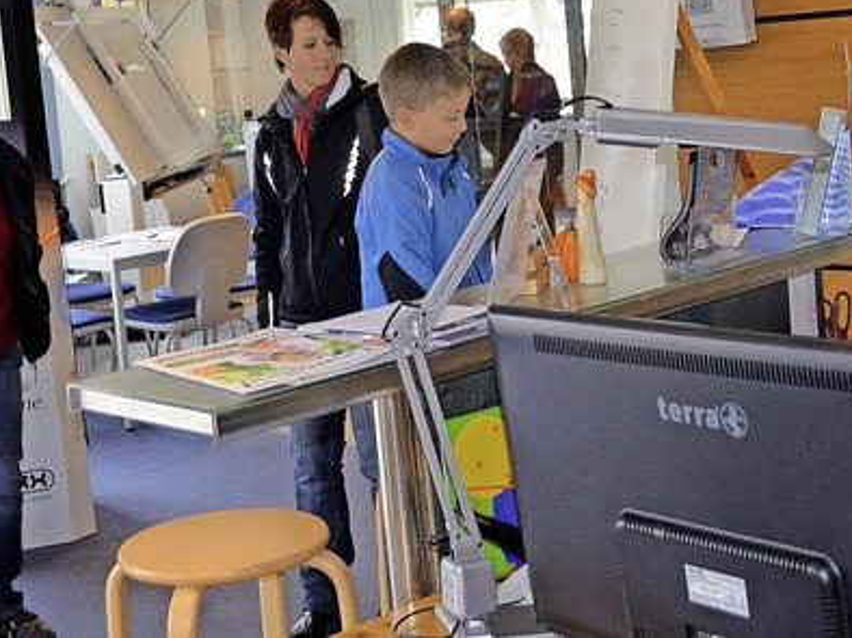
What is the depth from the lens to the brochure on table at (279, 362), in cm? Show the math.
Opposite edges: (137, 365), (390, 349)
Real size across the view ≈ 33.0 cm
Size in the image = √((390 − 137)² + (365 − 349)²) = 254 px
Focal length ≈ 1580 px
Depth = focal length × real size ÷ size in the image = 1580 × 33.0 ÷ 254 = 205.3 cm
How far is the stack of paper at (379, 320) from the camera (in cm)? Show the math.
Opposite edges: (305, 324), (480, 323)
Real size across the view ≈ 24.4 cm
Size in the image = √((480 − 305)² + (324 − 323)²) = 175 px
Depth = focal length × real size ÷ size in the image = 1580 × 24.4 ÷ 175 = 220.3 cm
